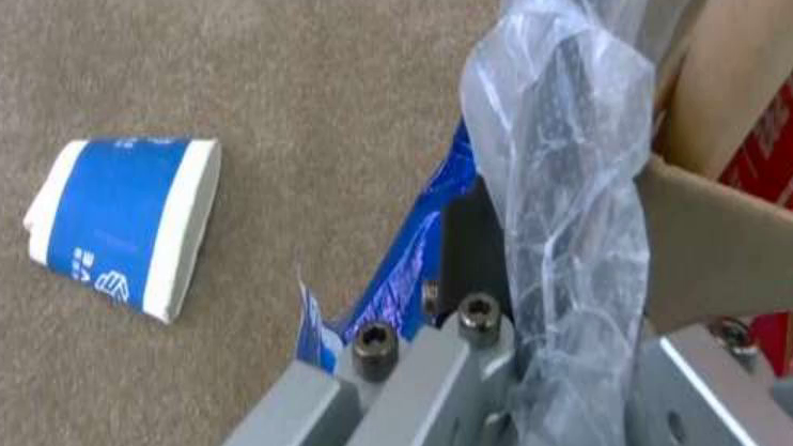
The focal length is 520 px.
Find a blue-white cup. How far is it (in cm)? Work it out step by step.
Position in the image: (119, 214)
Edges: (41, 188), (202, 234)
Apparent span = √((202 - 41)² + (234 - 188)²) = 167 px
Real span ≈ 12.2 cm
Depth = focal length × real span / apparent span = 520 × 12.2 / 167 = 38.0 cm
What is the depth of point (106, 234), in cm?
38.1
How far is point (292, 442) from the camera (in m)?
0.074
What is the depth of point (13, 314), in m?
0.378
